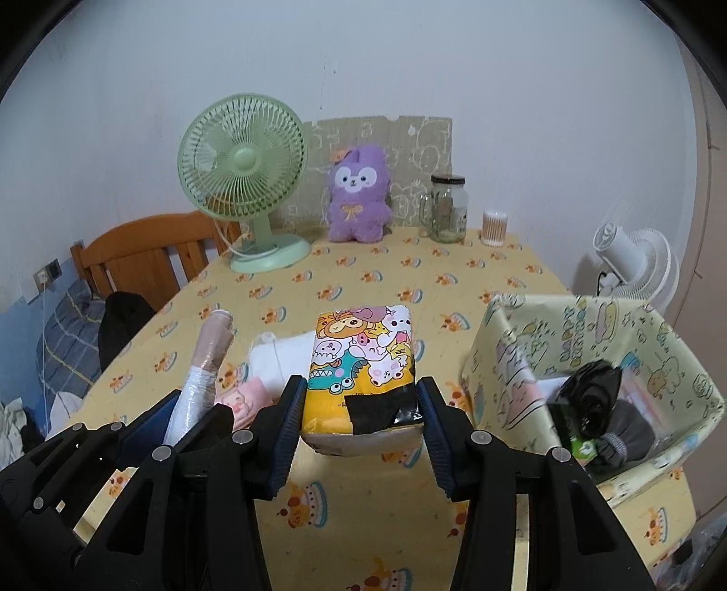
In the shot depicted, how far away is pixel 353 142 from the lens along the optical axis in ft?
1.852

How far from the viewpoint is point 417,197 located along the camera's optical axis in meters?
0.626

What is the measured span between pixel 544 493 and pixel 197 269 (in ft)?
2.960

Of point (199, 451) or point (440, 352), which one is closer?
point (199, 451)

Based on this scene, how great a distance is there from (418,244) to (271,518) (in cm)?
52.9

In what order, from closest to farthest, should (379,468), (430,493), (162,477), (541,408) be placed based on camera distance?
(162,477)
(541,408)
(430,493)
(379,468)

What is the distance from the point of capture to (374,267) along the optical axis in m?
0.472

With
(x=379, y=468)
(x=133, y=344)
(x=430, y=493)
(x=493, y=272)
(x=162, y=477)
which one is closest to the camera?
(x=162, y=477)

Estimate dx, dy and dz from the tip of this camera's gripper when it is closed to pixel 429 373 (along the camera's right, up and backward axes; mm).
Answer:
(65, -22, -136)

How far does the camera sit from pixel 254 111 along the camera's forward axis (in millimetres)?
324

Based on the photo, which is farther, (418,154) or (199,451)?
(418,154)

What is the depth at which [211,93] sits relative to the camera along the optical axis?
479mm

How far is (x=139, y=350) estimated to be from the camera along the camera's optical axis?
12.32 inches

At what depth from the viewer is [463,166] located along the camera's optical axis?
570mm

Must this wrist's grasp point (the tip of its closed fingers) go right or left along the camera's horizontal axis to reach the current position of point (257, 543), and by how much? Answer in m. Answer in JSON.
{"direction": "left", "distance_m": 0.024}

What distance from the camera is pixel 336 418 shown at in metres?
0.102

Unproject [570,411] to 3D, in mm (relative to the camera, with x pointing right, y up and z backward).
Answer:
(151, -71, -151)

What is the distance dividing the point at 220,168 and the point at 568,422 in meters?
0.513

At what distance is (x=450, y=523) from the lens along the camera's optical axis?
5.61 inches

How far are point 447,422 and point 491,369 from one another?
0.335ft

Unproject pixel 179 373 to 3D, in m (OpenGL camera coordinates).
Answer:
(-0.217, -0.072, -0.277)

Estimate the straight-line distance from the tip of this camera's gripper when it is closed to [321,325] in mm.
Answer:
40

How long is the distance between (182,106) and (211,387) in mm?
824

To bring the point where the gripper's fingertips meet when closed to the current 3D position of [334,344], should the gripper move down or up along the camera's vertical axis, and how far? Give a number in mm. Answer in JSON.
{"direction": "up", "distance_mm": 22}

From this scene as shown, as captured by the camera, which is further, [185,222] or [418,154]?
[185,222]

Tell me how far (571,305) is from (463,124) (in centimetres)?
55.1

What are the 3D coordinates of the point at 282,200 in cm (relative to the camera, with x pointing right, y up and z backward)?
(-13.6, 19.5, -44.4)
